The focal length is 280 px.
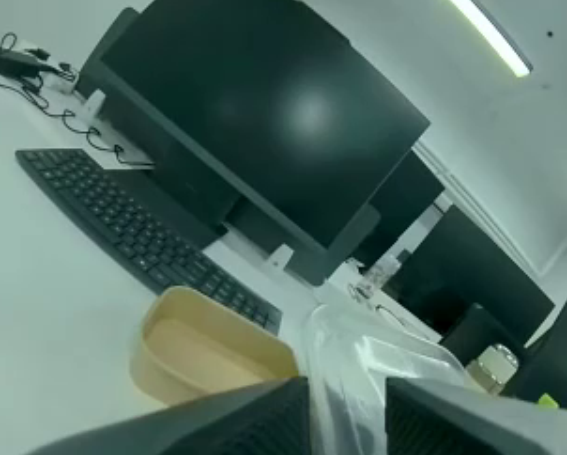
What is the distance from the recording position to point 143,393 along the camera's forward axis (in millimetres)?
203

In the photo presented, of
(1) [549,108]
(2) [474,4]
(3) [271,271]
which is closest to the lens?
(3) [271,271]

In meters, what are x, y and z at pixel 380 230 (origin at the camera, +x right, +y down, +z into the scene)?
(0.285, 0.008, 0.808)

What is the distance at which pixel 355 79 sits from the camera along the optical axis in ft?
1.450

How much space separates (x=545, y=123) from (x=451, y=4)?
158.3 centimetres

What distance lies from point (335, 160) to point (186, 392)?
38.4cm

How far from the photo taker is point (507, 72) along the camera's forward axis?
6.894 ft

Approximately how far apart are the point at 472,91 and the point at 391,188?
9.588ft

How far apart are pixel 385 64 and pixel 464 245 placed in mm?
2709

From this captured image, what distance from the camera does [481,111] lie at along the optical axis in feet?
8.516

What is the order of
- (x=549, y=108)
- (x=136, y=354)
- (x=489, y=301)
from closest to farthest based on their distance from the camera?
(x=136, y=354) < (x=489, y=301) < (x=549, y=108)

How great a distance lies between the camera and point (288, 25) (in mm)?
435

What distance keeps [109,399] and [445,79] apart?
140.07 inches

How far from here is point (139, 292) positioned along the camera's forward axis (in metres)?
0.302

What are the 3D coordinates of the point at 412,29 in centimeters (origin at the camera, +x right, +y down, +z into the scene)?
(132.2, -224.2, 257.6)

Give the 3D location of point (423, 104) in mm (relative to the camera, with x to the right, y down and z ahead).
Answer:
(1480, -1382, 2722)

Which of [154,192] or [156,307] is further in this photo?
[154,192]

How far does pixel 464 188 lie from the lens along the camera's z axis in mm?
2705

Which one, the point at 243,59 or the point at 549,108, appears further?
the point at 549,108

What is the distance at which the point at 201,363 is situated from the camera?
272 millimetres

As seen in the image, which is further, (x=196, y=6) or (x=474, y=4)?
(x=474, y=4)

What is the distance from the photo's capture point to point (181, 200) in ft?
1.803

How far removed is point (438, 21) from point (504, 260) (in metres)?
2.884
